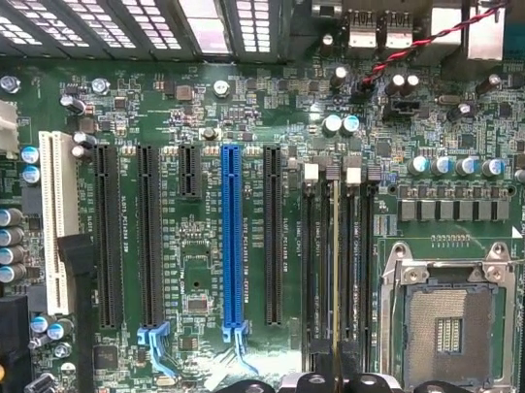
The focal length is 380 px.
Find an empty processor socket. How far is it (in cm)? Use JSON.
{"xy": [447, 329], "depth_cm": 20.9}
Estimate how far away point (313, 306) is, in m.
0.200
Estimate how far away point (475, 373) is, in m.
0.211
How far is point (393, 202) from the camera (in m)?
0.202
